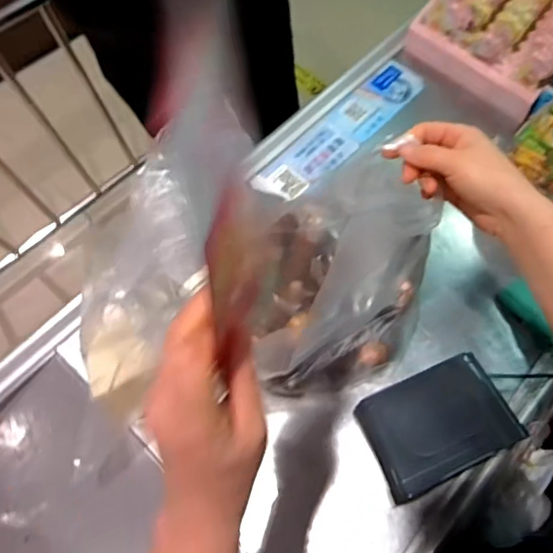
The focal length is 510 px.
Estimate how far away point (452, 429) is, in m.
0.471
